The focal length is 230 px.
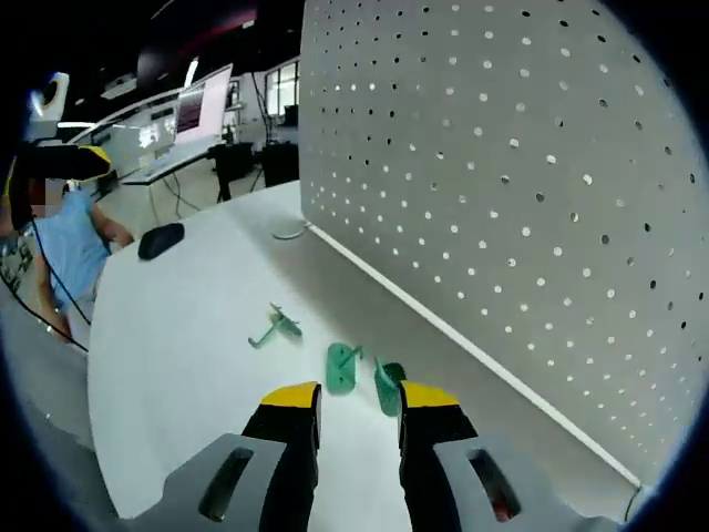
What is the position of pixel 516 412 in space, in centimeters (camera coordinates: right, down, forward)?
(14.0, 12.2, 14.6)

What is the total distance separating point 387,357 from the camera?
0.638 feet

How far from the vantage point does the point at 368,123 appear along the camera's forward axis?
184 millimetres

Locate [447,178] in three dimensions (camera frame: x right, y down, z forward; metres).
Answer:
(0.065, -0.071, 0.155)

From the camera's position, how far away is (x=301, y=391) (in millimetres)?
89

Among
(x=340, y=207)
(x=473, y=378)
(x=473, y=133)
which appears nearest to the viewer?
(x=473, y=133)

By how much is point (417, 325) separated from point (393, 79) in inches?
8.93

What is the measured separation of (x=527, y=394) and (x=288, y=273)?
0.29 m

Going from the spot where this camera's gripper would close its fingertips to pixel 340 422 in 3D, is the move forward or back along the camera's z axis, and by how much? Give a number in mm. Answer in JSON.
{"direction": "forward", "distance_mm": 20}

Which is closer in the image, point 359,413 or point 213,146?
point 359,413

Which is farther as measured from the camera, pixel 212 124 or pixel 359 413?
pixel 212 124

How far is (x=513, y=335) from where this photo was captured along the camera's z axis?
0.515ft

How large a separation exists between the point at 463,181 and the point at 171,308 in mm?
320

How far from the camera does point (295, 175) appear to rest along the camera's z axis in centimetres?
237.9

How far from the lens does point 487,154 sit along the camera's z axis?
0.400 ft

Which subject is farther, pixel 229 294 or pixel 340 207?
pixel 340 207

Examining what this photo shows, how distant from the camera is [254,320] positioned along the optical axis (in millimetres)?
213

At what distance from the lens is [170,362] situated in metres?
0.16

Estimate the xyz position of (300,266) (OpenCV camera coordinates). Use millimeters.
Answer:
(-71, -10, 282)

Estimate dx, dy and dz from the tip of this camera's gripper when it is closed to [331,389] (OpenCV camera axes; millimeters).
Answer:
(-32, 34, 39)

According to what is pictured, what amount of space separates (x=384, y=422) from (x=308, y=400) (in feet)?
0.32

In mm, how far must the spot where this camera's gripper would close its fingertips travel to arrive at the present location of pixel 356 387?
57

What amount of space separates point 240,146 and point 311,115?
3780 millimetres

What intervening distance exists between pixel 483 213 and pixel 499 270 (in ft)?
0.14

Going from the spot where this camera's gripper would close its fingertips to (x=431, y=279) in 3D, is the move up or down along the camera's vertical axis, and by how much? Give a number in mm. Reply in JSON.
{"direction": "up", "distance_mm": 51}

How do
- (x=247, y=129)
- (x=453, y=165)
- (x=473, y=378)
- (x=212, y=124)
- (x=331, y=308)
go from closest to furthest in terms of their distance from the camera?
1. (x=453, y=165)
2. (x=473, y=378)
3. (x=331, y=308)
4. (x=212, y=124)
5. (x=247, y=129)

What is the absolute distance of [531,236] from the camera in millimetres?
122
